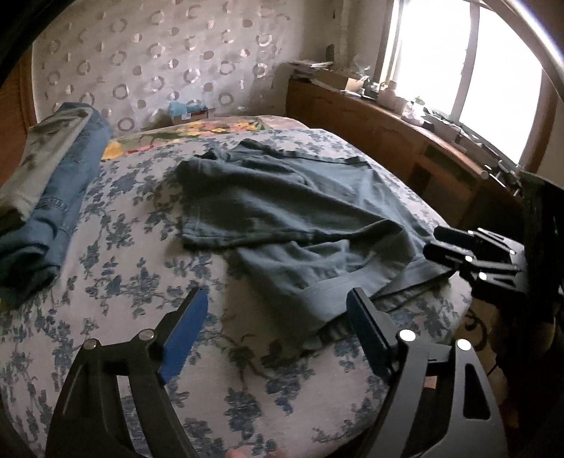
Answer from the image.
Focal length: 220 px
- What depth would a depth sensor at the camera report for the spot at pixel 190,266 (centimeters)?
- 18.3 cm.
- Pick the farther one: the spot at pixel 388,137 or the spot at pixel 285,50.
- The spot at pixel 285,50.
- Tell me: the spot at pixel 357,192 or the spot at pixel 345,328, which is nearer the camera?
- The spot at pixel 345,328.
